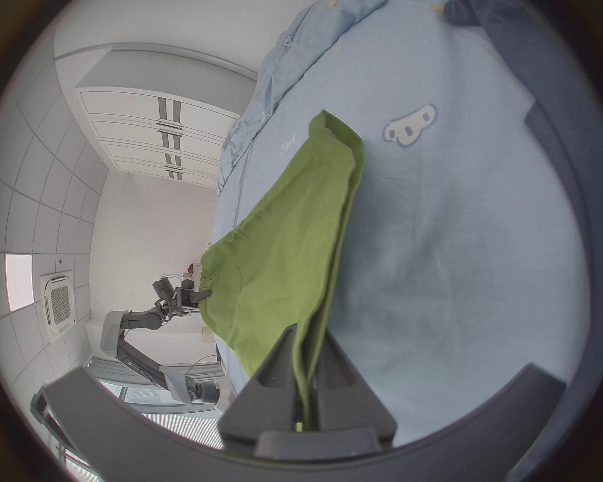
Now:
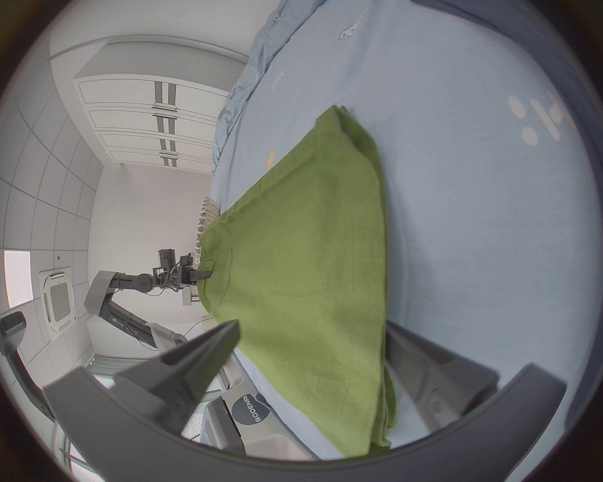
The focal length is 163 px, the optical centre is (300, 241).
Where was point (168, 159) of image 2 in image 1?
[174, 173]
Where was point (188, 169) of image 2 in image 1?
[193, 182]
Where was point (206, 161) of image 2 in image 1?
[212, 177]
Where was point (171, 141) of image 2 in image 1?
[177, 156]
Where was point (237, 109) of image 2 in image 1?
[243, 145]
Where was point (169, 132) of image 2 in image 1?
[174, 148]
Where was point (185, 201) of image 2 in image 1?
[190, 213]
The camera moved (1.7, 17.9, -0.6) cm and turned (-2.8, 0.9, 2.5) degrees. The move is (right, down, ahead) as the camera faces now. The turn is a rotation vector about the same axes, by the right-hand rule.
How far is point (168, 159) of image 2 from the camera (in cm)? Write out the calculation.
In image 1: (174, 173)
Lens distortion: too large to triangulate
Depth by eye ≈ 167.7 cm
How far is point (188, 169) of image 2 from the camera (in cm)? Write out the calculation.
In image 1: (193, 182)
Lens distortion: too large to triangulate
Depth by eye ≈ 201.4 cm
